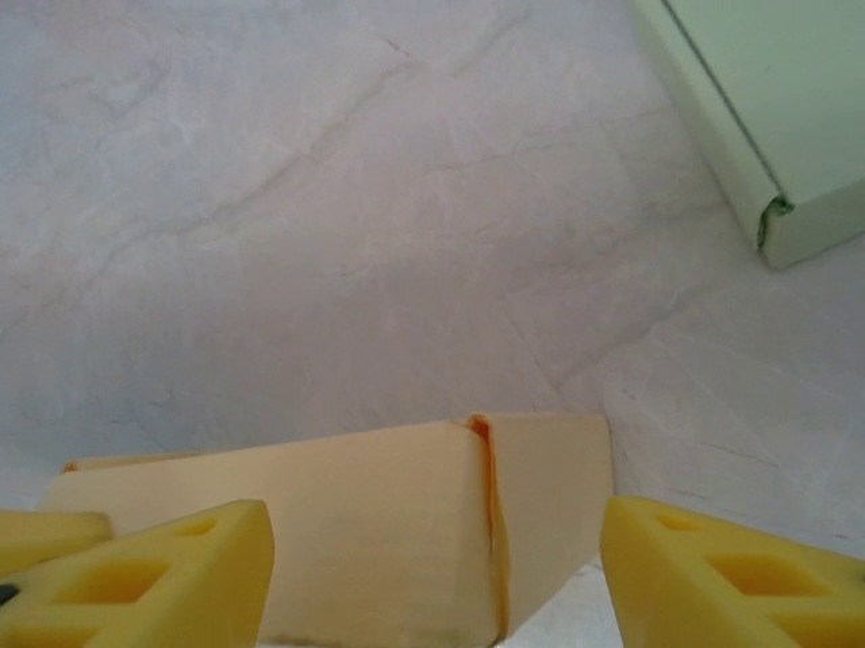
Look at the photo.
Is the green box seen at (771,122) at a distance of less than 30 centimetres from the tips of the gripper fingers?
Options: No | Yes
Yes
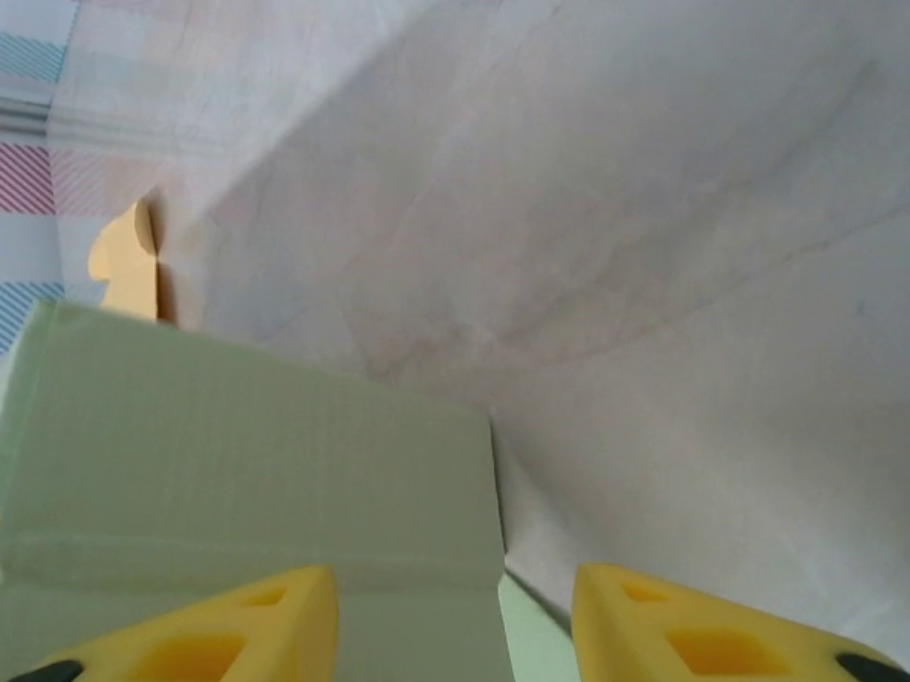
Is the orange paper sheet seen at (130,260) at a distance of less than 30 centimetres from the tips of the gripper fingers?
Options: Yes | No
No
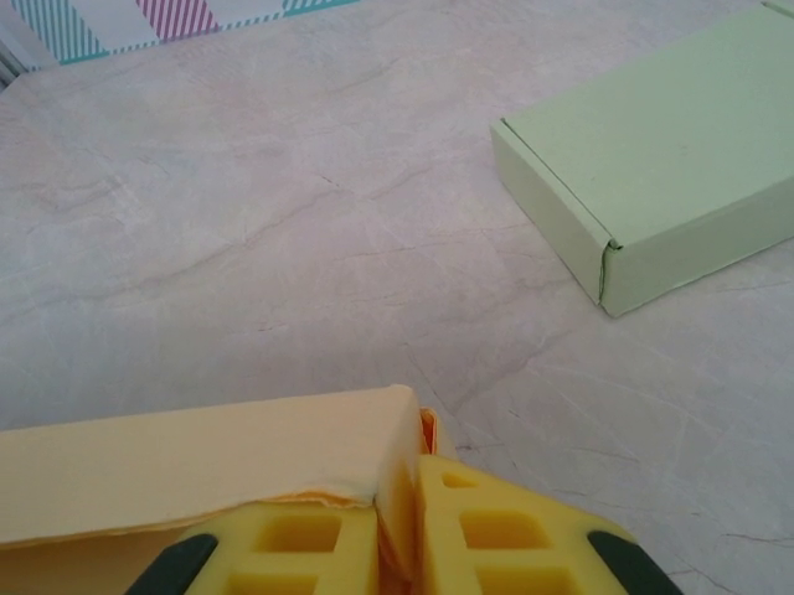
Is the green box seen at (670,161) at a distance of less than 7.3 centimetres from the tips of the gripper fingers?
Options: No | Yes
No
